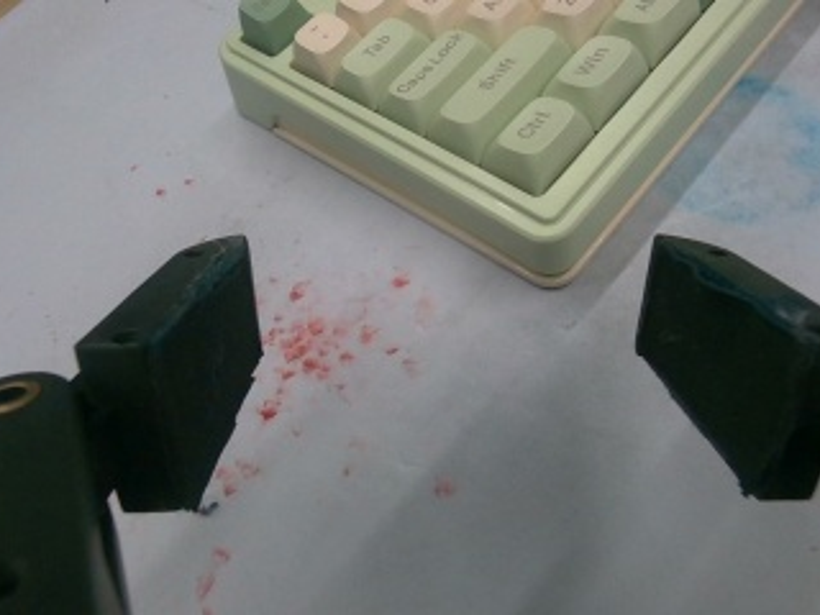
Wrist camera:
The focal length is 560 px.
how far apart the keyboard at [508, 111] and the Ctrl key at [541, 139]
Looks like 1.5 cm.

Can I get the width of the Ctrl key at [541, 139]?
Somewhere near 2.2 cm.

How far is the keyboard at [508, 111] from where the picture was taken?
That's 13.8 cm.

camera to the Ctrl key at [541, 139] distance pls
Somewhere near 12.8 cm.

